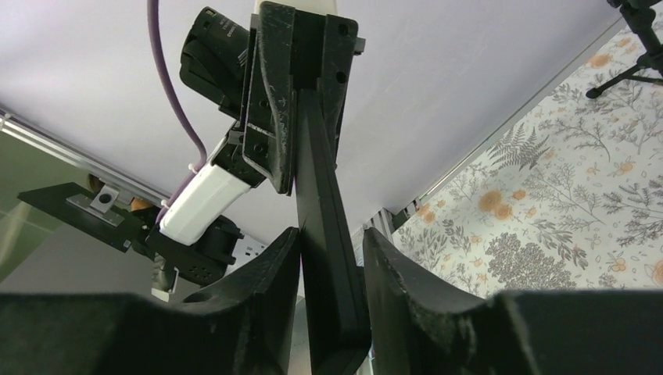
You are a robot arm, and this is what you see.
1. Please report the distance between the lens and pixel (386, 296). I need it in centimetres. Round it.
8 centimetres
